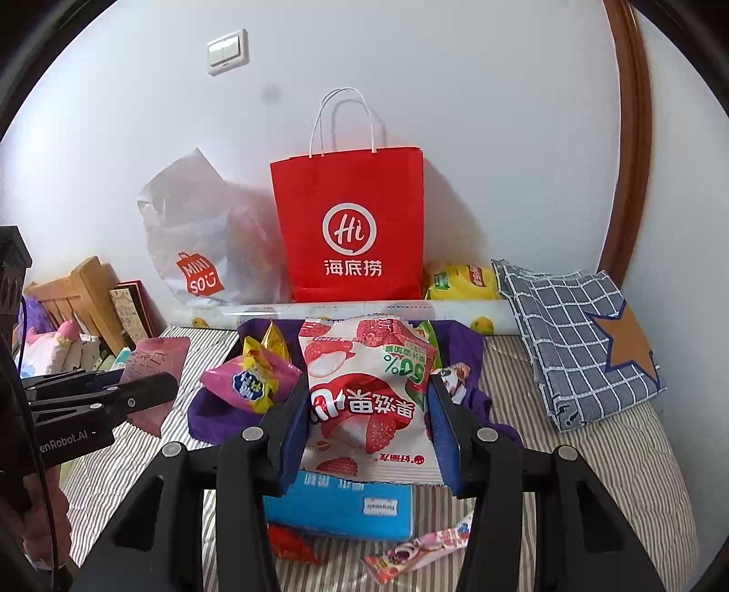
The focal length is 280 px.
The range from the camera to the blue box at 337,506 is 17.8 centimeters.
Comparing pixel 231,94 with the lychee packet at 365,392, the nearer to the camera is the lychee packet at 365,392.
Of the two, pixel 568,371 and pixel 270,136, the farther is pixel 270,136.
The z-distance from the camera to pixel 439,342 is 39.9 centimeters.
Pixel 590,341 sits 34.3 centimeters from the camera.
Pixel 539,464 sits 6.4 centimeters from the camera.
